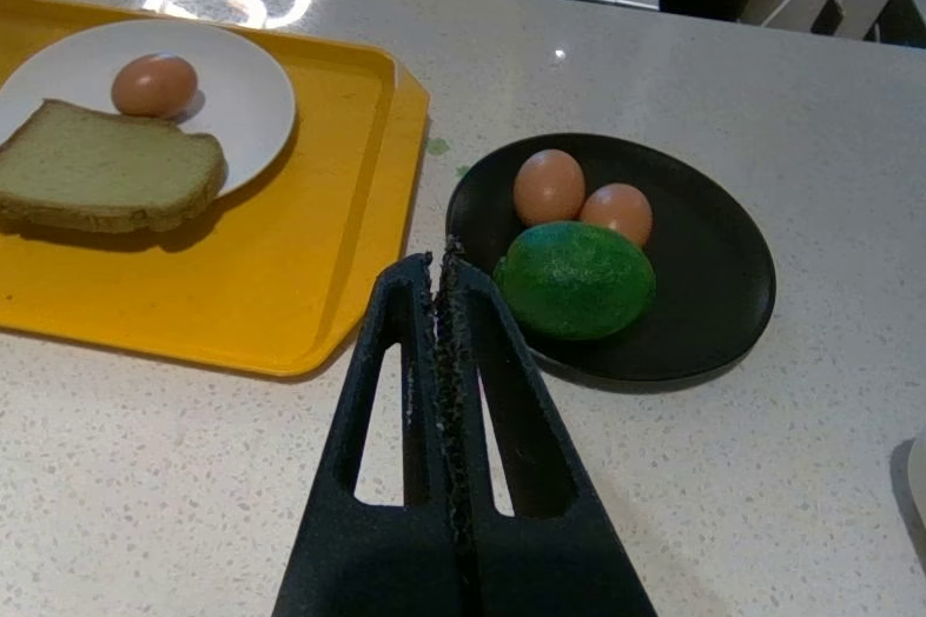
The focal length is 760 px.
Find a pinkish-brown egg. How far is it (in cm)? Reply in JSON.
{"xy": [615, 207], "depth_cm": 44.2}
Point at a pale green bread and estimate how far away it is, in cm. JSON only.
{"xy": [97, 172], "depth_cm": 46.5}
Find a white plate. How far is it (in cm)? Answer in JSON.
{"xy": [243, 115], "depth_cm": 52.0}
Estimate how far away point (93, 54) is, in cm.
54.9
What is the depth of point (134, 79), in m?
0.50
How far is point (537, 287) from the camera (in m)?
0.40
